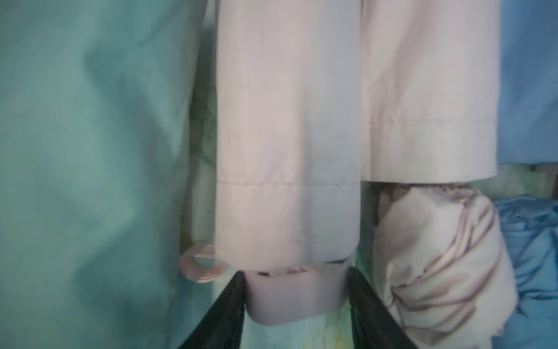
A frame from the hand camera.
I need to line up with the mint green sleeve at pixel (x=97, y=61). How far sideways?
Should be 5.1 centimeters to the left.

